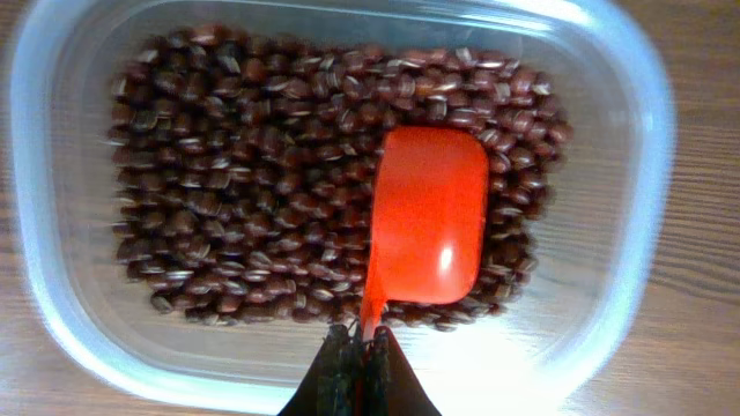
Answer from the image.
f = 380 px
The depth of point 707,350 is 187 mm.
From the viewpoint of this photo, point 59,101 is 157 mm away.
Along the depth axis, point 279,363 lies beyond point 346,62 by 32 mm.
